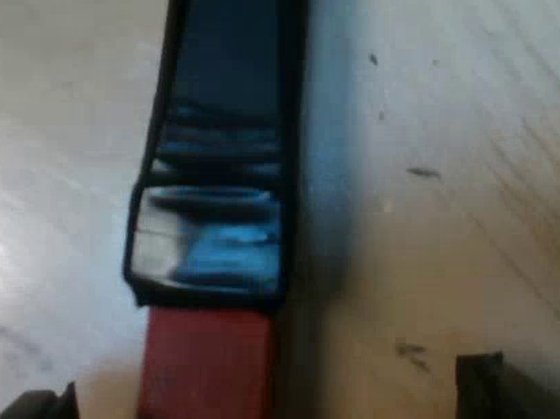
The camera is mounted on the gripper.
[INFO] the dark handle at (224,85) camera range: 12.0 centimetres
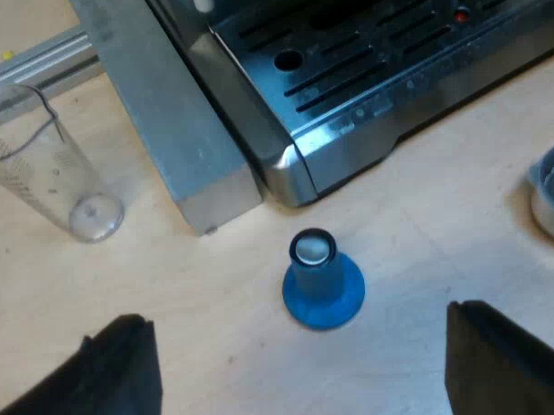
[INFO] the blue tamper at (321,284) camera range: 29.8 centimetres
